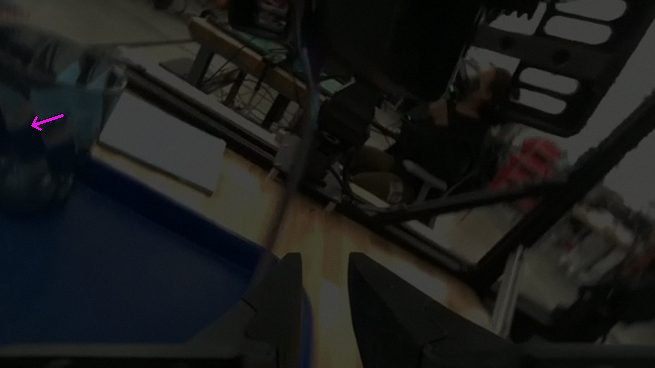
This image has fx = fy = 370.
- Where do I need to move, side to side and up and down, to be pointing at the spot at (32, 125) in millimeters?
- You'd go 185 millimetres to the left and 24 millimetres up.
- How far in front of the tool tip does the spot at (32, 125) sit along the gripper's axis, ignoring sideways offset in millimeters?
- Still 147 millimetres.
